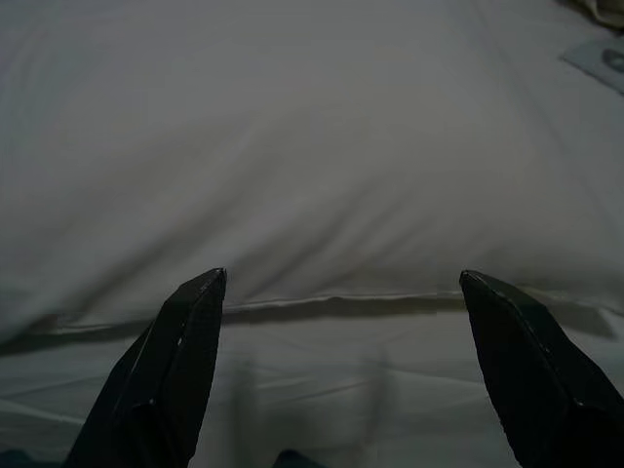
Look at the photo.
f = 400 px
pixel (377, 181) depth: 19.7 centimeters
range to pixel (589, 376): 6.9 centimeters
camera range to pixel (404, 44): 23.2 centimeters
